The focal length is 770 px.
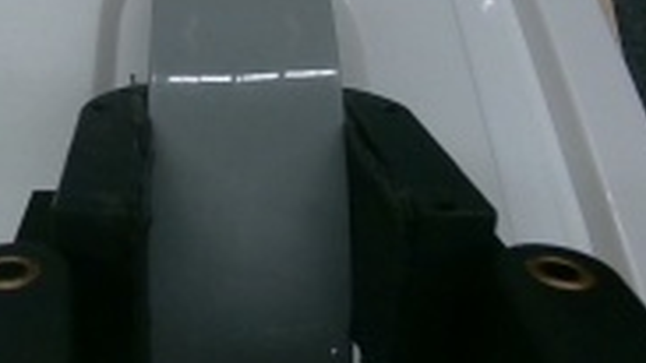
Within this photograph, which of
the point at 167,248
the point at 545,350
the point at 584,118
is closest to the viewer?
the point at 545,350

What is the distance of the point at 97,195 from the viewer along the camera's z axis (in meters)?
0.07

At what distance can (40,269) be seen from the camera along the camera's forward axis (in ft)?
0.22

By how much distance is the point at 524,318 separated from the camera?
7.0cm

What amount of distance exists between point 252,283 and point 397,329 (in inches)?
0.69

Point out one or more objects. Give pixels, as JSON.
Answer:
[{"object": "grey handle", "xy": [238, 29]}]

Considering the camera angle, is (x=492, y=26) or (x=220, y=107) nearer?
(x=220, y=107)

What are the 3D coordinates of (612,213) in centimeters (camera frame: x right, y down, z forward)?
(6.8, 0.7, 20.5)

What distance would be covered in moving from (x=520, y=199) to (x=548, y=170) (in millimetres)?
13

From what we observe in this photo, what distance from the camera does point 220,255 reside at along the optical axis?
8.9 centimetres

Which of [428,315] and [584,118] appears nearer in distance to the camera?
[428,315]

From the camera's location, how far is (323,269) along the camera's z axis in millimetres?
91

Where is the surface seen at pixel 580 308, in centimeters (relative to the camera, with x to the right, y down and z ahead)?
(2.1, 1.0, 7.1)

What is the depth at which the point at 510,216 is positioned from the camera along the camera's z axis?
0.680 ft

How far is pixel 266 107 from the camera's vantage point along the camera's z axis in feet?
0.30

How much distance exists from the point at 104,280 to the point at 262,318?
0.02m

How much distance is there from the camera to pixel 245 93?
0.302ft

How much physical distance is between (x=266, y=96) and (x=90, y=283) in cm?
3.2
